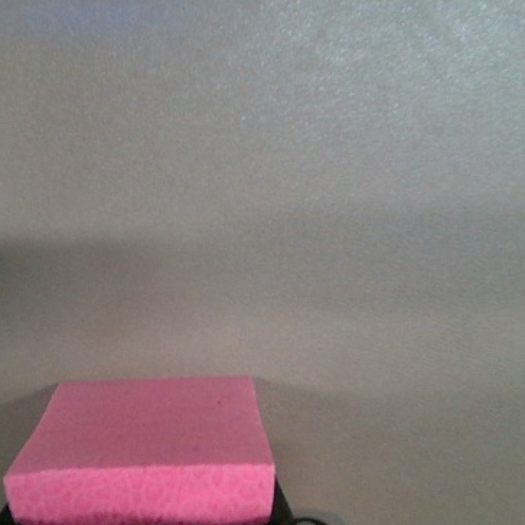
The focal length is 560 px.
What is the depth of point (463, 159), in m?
0.157
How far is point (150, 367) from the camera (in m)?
0.170
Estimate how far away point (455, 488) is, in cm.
17.8
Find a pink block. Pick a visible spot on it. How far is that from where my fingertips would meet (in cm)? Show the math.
Where the fingertips would meet: at (154, 475), depth ≈ 16.4 cm
Pink block: at (140, 482), depth ≈ 11.3 cm
Forward = object depth - fingertip depth = 11.3 - 16.4 = -5.1 cm
Right of the fingertips ≈ 0.1 cm
Down from the fingertips ≈ -1.7 cm
Straight-line distance = sqrt(forward^2 + right^2 + down^2) = sqrt((-5.1)^2 + 0.1^2 + (-1.7)^2) = 5.4 cm
